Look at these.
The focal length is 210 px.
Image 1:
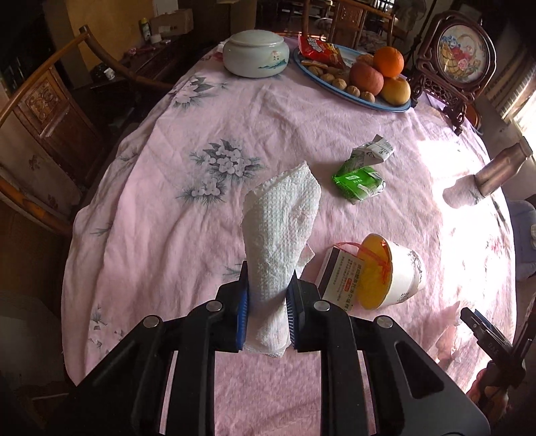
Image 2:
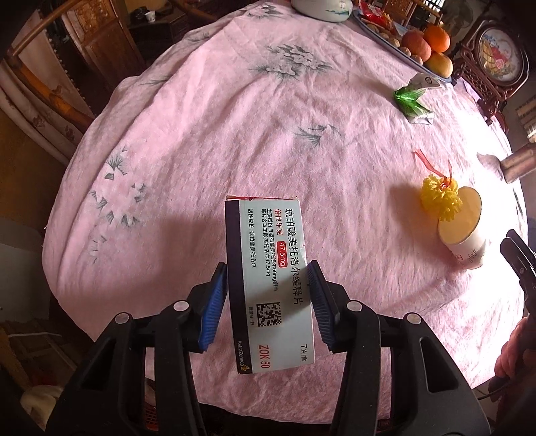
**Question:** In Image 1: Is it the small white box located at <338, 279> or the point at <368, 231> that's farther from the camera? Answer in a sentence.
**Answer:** The point at <368, 231> is deeper.

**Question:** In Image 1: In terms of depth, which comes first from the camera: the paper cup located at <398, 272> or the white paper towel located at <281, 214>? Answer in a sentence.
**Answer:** That's the white paper towel.

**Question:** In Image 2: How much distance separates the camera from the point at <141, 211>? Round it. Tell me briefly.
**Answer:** Estimated at 14 cm.

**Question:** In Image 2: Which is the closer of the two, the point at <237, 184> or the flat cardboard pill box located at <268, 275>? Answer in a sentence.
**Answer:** The flat cardboard pill box located at <268, 275> is nearer.

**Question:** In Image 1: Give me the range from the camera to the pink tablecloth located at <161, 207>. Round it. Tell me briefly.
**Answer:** About 23 cm from the camera.

